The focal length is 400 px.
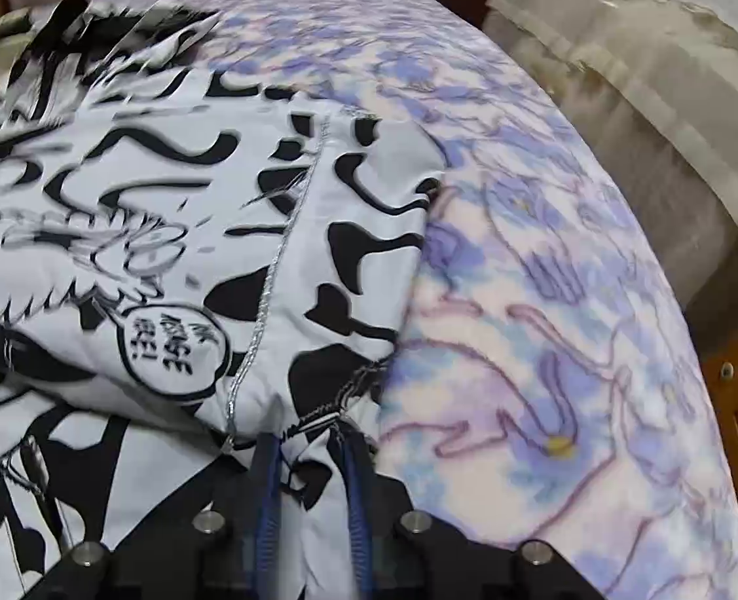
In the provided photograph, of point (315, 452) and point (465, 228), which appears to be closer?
point (315, 452)

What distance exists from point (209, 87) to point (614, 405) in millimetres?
357

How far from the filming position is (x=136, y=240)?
163 millimetres

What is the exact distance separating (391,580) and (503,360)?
126 mm

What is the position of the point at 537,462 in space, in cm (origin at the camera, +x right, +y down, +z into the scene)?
(7.1, 6.3, 14.3)

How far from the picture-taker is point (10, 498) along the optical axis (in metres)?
0.086

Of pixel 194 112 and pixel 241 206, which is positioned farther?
pixel 194 112

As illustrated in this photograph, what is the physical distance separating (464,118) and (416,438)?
0.280 metres

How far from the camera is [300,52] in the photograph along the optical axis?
0.365 metres

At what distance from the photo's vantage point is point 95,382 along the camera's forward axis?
115 millimetres

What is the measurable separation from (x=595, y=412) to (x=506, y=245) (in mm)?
105

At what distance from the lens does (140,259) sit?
0.156 metres

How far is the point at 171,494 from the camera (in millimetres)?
109

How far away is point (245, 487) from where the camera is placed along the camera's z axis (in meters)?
0.086

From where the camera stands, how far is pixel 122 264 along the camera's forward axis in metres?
0.152

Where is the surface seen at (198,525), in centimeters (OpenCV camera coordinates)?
(-3.4, 4.6, 6.7)

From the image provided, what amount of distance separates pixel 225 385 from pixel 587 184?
323 mm

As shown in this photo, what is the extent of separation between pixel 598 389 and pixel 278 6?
709mm

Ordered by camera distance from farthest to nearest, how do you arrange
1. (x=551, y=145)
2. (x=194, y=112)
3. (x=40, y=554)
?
1. (x=551, y=145)
2. (x=194, y=112)
3. (x=40, y=554)

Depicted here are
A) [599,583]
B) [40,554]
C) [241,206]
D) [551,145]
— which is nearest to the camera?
[40,554]

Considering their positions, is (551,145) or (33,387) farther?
(551,145)

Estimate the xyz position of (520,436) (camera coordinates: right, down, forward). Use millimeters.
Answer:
(64, 54, 150)

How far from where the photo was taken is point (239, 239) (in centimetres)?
17.2
